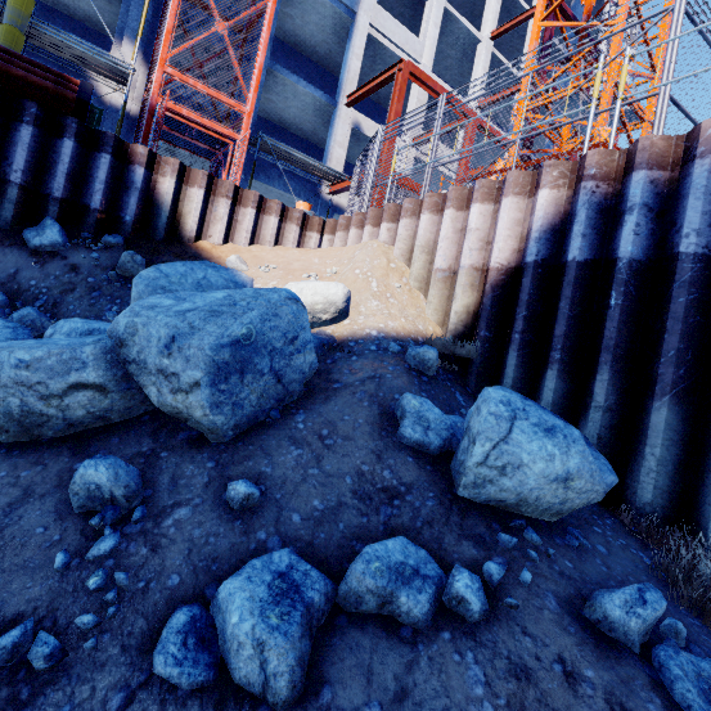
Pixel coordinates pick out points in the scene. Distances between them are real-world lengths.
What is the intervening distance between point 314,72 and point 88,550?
79.8ft

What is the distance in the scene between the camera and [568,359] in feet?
14.2

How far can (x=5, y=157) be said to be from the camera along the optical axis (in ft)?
19.2

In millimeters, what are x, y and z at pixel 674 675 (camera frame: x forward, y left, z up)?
(1944, -1446, -1444)

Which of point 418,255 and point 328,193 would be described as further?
point 328,193

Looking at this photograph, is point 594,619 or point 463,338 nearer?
point 594,619

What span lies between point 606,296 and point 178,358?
13.2 ft

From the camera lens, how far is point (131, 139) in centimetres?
1326

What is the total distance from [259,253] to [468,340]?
439 centimetres

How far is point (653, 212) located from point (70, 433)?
214 inches

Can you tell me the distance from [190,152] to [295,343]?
43.9 feet

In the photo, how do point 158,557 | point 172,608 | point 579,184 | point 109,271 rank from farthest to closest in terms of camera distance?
1. point 109,271
2. point 579,184
3. point 158,557
4. point 172,608

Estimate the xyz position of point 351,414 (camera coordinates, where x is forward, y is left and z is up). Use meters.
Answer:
(3.50, 0.03, -0.49)

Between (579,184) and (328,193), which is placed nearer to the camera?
(579,184)

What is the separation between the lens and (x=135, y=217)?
684 centimetres

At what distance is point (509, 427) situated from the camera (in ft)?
8.79

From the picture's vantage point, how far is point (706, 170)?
3.51m

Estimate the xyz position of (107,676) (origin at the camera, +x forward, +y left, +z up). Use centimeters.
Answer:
(184, 106, -136)

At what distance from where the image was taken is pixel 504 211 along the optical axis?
16.9ft

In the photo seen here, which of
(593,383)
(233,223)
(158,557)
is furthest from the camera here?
(233,223)

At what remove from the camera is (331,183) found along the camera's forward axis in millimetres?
17523

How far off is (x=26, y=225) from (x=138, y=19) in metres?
11.3

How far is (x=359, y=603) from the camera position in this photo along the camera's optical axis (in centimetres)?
210
